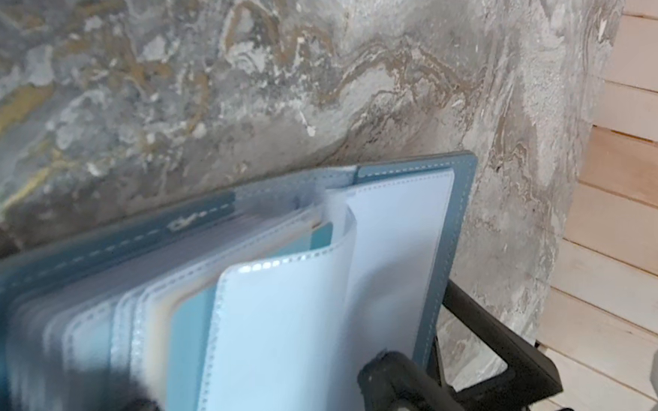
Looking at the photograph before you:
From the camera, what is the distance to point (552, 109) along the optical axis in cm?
33.5

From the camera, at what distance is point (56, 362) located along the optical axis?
96mm

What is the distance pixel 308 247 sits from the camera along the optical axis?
143 millimetres

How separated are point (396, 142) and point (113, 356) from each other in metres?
0.115

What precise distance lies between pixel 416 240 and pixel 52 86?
0.418ft

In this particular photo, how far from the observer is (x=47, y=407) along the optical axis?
100 mm

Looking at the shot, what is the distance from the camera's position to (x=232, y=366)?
0.124 m

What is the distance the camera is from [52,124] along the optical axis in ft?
0.315

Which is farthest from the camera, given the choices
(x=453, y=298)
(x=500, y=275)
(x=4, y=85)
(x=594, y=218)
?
(x=594, y=218)

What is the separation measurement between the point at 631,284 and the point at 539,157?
0.318 m

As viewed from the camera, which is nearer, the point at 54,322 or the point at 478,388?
the point at 54,322

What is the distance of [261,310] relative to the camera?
0.126m

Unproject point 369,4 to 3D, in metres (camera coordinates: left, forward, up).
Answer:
(-0.013, 0.146, 0.057)

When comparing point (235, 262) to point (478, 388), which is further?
point (478, 388)

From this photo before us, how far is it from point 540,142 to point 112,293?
30.5cm

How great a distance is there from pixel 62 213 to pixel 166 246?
20 millimetres

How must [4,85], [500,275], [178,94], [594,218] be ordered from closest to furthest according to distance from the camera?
[4,85] < [178,94] < [500,275] < [594,218]

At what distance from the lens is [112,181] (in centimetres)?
10.8

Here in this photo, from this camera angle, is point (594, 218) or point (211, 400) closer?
point (211, 400)

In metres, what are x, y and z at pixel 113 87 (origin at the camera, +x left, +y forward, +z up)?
(0.039, 0.101, 0.021)

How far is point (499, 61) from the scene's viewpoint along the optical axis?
0.767ft

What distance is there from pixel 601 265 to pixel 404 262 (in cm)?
49.2

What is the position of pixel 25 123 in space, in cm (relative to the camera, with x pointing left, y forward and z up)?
(5.0, 9.3, 1.4)
